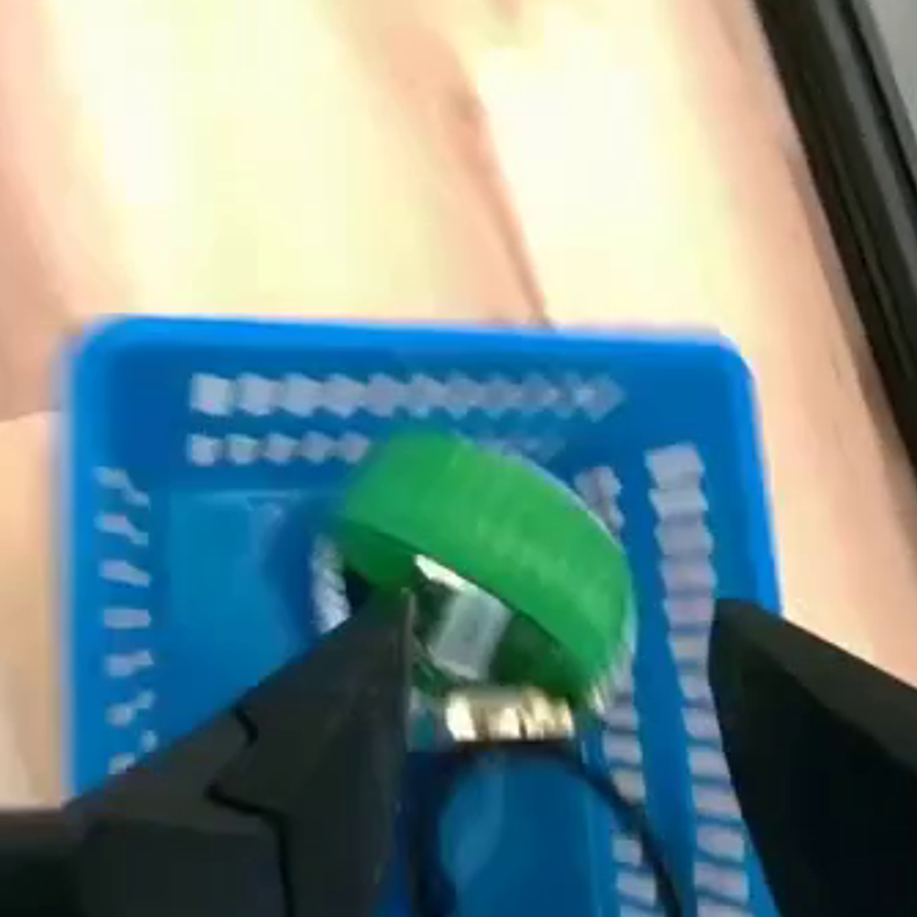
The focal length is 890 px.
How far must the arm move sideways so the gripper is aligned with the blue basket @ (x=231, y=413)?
left 0.051 meters
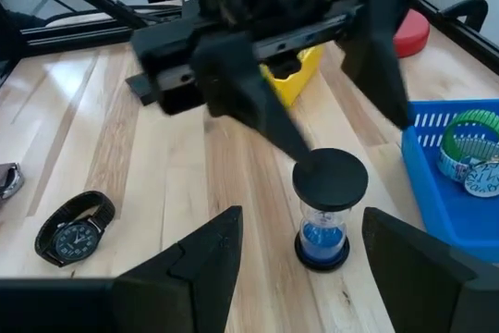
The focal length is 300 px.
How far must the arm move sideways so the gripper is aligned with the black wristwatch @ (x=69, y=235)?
left 0.184 meters
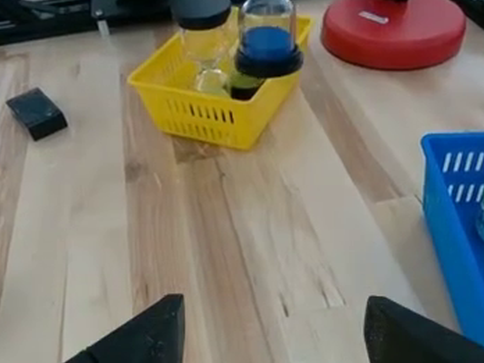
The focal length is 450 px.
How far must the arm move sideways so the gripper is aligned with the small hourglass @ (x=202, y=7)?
left 0.035 meters
